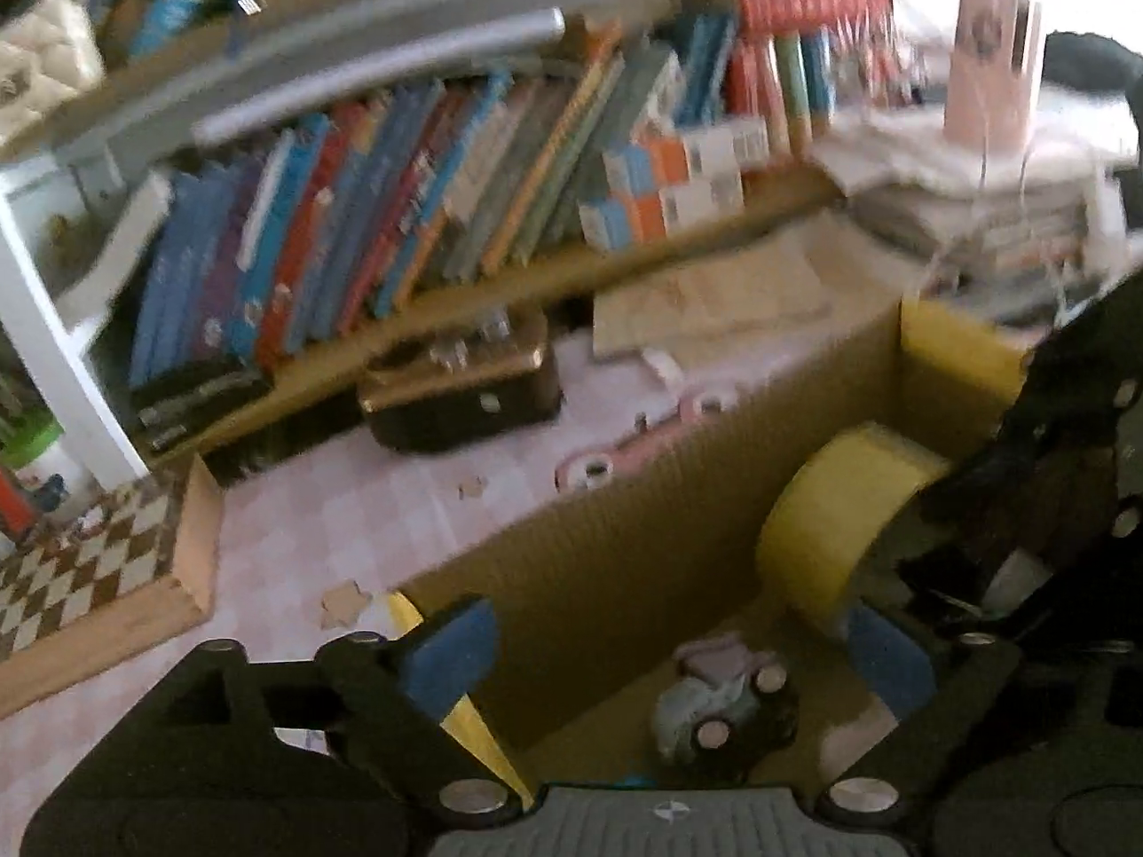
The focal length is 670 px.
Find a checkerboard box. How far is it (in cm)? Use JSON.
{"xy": [167, 551], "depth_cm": 32.3}
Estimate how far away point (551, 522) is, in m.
0.204
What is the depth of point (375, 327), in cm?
51.6
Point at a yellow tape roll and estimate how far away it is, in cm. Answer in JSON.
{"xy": [842, 499], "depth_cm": 23.9}
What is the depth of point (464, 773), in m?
0.064
